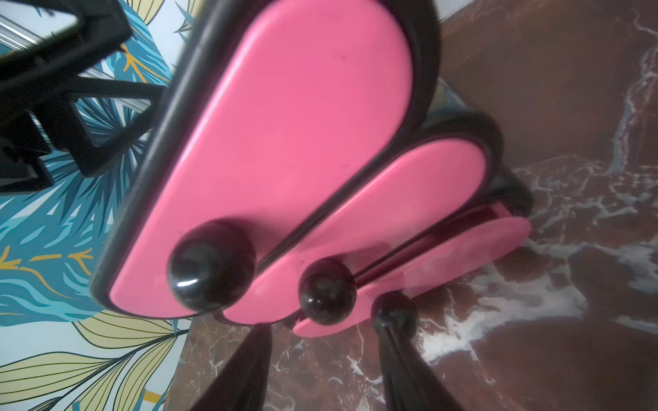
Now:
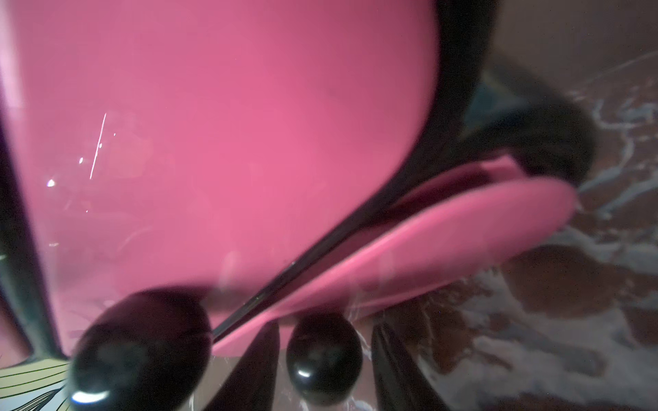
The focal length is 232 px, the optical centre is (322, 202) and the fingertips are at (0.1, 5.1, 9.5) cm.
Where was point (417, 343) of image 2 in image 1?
[443, 307]
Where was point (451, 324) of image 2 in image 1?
[464, 293]
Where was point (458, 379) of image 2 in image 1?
[470, 322]
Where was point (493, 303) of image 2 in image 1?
[488, 278]
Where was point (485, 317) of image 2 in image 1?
[484, 286]
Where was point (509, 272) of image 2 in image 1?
[497, 262]
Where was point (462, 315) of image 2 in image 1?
[471, 287]
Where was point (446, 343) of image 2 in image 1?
[462, 304]
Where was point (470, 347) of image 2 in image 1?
[476, 303]
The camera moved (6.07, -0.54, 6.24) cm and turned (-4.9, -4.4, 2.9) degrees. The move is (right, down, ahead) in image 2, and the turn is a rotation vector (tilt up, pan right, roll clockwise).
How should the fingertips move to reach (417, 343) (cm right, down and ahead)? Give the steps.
Match in image 1: (443, 307)
Lens distortion: small
Corrected for the turn = (443, 307) rotated by (4.9, 4.4, -2.9) degrees = (467, 281)
Shift in y = 281 - 343 = -62 px
Pixels from centre = 281 - 202 = 79 px
Depth = (focal length * move down - pixels from centre * move ahead) / shift = (232 * (-0.54) - 79 * 6.24) / (-62) = (-125.28 - 492.96) / (-62) = -618.24 / (-62) = 10.0 cm
Right of the camera ≈ 4.1 cm
Down from the camera ≈ 5.7 cm
Offset = (right, down, depth) - fingertips = (4.1, 5.7, 10.0) - (0.1, 5.1, 9.5) = (4.0, 0.6, 0.5) cm
Between the fingers? maybe
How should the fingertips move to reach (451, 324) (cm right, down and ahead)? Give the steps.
Match in image 1: (464, 293)
Lens distortion: small
Corrected for the turn = (464, 293) rotated by (4.9, 4.4, -2.9) degrees = (489, 267)
Shift in y = 267 - 324 = -57 px
Pixels from centre = 267 - 202 = 65 px
Depth = (focal length * move down - pixels from centre * move ahead) / shift = (232 * (-0.54) - 65 * 6.24) / (-57) = (-125.28 - 405.6) / (-57) = -530.88 / (-57) = 9.3 cm
Right of the camera ≈ 5.2 cm
Down from the camera ≈ 4.6 cm
Offset = (right, down, depth) - fingertips = (5.2, 4.6, 9.3) - (0.1, 5.1, 9.5) = (5.1, -0.5, -0.2) cm
Between the fingers? no
